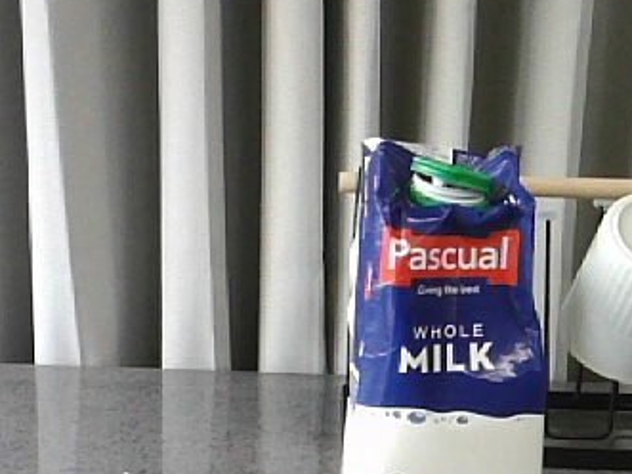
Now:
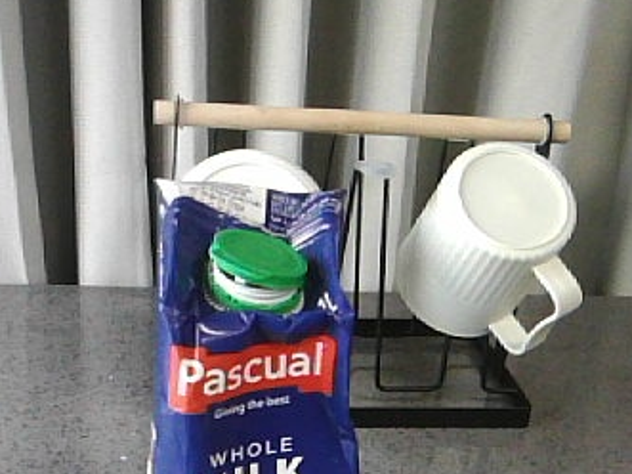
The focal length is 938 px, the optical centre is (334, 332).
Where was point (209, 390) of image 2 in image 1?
[413, 265]
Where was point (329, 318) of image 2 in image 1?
[514, 210]
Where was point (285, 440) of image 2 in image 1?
[476, 326]
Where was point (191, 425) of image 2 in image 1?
[398, 297]
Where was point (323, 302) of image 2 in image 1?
[508, 201]
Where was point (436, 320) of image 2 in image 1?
[602, 364]
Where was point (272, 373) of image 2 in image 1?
[464, 264]
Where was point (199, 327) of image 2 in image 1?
[404, 216]
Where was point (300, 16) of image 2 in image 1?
[463, 123]
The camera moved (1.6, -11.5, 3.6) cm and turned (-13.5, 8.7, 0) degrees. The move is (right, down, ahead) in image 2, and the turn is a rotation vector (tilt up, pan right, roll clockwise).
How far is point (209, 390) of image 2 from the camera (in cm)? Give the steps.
Match in image 1: (413, 265)
Lens distortion: small
With the camera's turn undone = (413, 265) rotated by (13.5, -8.7, 0) degrees = (270, 35)
Disparity in y = 35 - 390 = -355 px
Pixels from centre = 35 - 332 = -297 px
Depth = (focal length × move down - pixels from centre × move ahead) / disparity = (938 × (-11.5) - (-297) × 3.6) / (-355) = (-10787 - (-1069.2)) / (-355) = -9717.8 / (-355) = 27.4 cm
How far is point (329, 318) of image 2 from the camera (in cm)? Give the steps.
Match in image 1: (514, 210)
Lens distortion: small
With the camera's turn undone = (514, 210) rotated by (13.5, -8.7, 0) degrees = (375, -22)
Disparity in y = -22 - 318 = -340 px
Pixels from centre = -22 - 332 = -354 px
Depth = (focal length × move down - pixels from centre × move ahead) / disparity = (938 × (-11.5) - (-354) × 3.6) / (-340) = (-10787 - (-1274.4)) / (-340) = -9512.6 / (-340) = 28.0 cm
